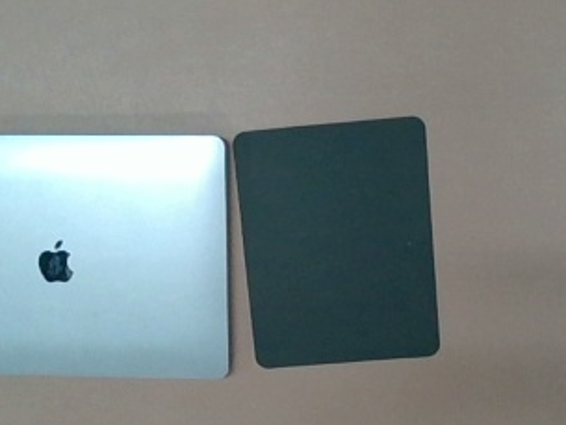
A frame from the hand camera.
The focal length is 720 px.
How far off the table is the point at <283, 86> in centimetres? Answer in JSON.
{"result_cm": 0.0}
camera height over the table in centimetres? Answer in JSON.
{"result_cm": 62.4}
